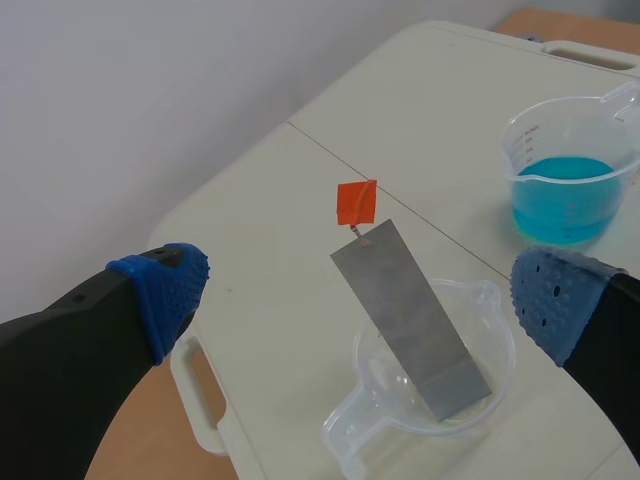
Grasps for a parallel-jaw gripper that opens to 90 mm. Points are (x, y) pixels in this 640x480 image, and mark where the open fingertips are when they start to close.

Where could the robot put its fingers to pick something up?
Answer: [[321, 226], [418, 221]]

